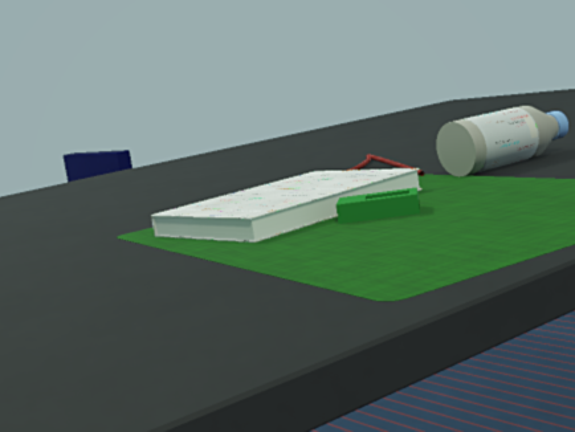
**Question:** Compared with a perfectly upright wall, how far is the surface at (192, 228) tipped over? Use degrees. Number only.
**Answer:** 0

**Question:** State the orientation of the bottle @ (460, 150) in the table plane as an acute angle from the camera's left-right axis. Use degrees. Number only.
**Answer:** 33

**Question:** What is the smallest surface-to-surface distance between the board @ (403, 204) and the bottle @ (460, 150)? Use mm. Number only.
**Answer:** 136

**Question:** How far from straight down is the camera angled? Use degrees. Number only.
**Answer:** 81

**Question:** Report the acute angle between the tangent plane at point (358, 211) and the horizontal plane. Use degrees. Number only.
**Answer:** 90

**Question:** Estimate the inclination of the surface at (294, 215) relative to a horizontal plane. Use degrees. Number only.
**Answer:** 89

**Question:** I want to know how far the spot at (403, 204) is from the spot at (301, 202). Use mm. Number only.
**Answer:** 88

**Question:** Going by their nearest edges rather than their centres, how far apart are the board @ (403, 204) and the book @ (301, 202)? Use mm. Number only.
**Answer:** 5

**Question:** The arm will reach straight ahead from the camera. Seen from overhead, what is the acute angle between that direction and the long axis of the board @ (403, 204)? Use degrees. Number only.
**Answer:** 81

